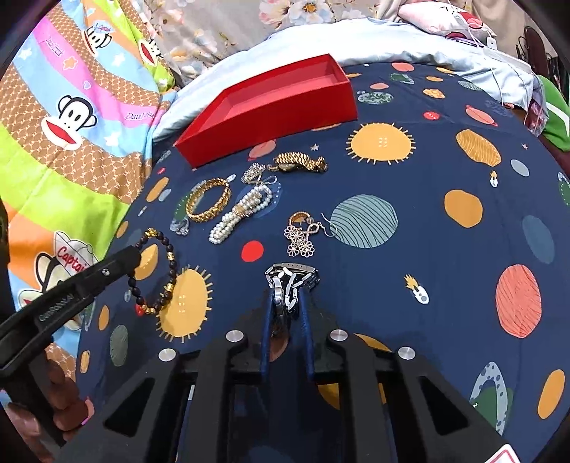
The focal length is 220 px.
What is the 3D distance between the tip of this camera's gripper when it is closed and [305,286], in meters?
0.014

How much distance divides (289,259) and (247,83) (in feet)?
1.376

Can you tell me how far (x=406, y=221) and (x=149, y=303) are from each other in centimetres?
23.7

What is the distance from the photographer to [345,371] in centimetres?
6.2

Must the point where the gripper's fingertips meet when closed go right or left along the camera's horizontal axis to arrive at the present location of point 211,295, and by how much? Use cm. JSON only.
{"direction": "left", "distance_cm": 6.0}

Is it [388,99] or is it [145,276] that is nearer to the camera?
[145,276]

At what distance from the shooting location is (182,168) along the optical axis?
32.4 cm

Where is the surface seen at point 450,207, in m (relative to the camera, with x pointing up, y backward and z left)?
(0.024, -0.129, -0.120)

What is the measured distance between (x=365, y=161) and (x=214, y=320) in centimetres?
18.4

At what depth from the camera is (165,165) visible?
38.1 centimetres

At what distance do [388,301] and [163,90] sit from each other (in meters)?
1.186

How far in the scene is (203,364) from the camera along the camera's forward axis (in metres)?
0.062

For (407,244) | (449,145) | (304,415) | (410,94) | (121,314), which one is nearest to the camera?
(304,415)

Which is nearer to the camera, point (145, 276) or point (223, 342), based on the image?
point (223, 342)

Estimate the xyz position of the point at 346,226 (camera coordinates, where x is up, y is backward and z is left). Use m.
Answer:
(0.009, -0.154, -0.043)

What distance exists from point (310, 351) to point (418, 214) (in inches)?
4.76

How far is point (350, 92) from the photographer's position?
0.628 ft

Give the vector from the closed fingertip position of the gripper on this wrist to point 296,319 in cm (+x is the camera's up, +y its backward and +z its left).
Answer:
(-1.3, -0.2, -0.5)

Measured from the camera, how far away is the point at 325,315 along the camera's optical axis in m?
0.094

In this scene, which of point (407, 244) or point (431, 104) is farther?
point (431, 104)

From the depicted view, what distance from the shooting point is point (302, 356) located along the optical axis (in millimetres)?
116

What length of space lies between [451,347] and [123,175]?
0.636 metres

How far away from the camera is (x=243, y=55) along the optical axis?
78.3cm

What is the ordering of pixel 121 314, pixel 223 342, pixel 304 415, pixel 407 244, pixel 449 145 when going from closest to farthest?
pixel 223 342
pixel 304 415
pixel 407 244
pixel 449 145
pixel 121 314

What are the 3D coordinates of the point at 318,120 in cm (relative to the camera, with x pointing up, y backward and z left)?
(13.8, -22.8, -3.7)

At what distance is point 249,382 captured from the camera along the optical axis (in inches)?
2.63

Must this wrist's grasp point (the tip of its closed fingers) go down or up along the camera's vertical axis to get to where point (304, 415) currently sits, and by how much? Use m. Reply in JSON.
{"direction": "down", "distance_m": 0.062}
